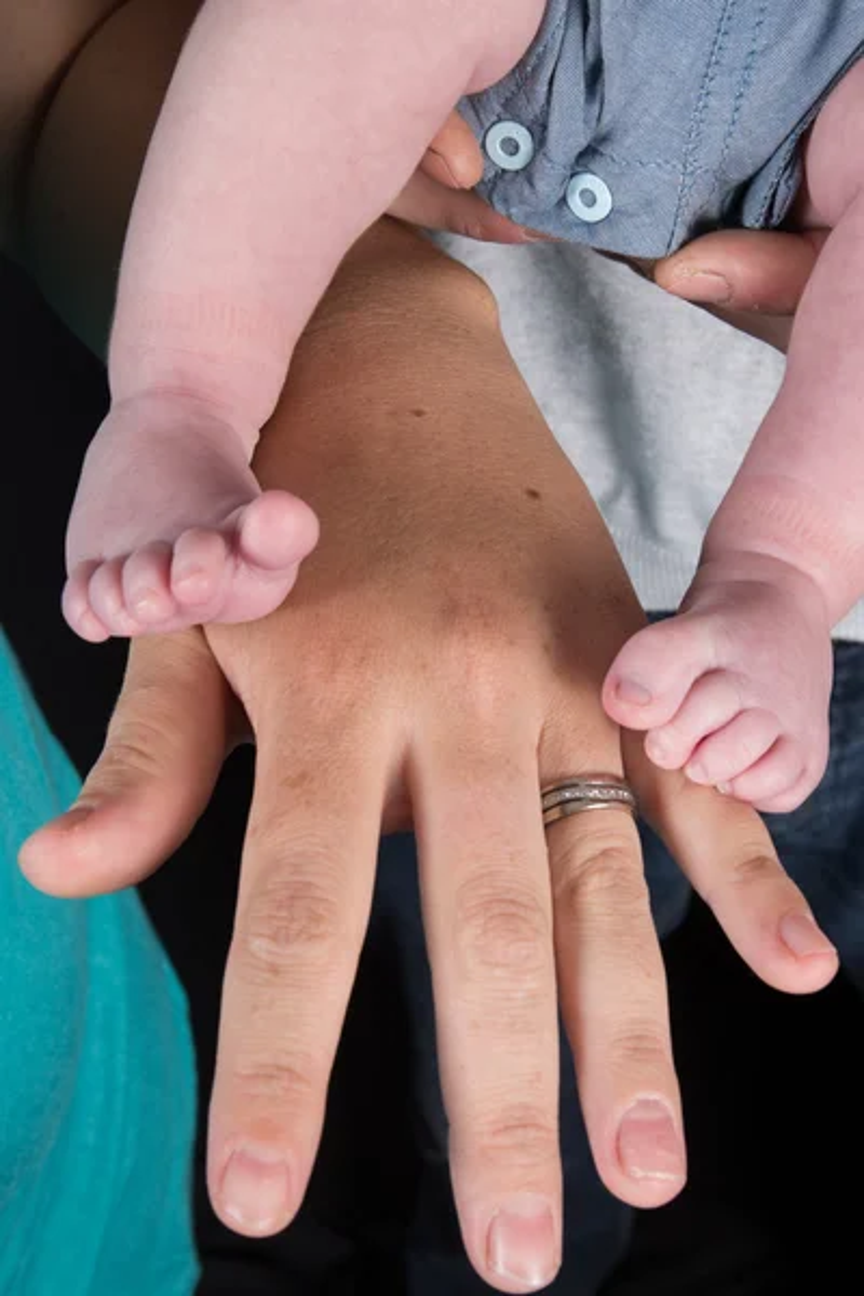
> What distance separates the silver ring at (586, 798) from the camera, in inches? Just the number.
16.9
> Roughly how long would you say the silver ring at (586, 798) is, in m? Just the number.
0.019
